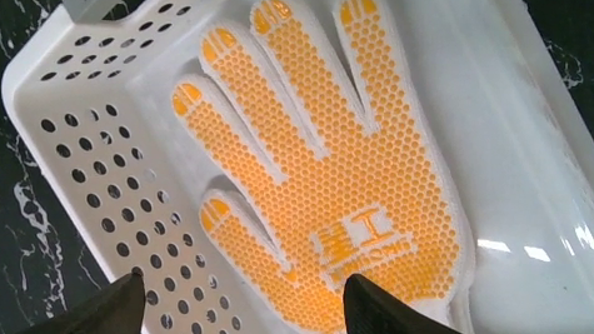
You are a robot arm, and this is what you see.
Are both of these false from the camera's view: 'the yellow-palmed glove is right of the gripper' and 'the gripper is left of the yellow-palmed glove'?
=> No.
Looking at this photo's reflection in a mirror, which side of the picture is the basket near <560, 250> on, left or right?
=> Left.
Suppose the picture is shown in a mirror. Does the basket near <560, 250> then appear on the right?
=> No.
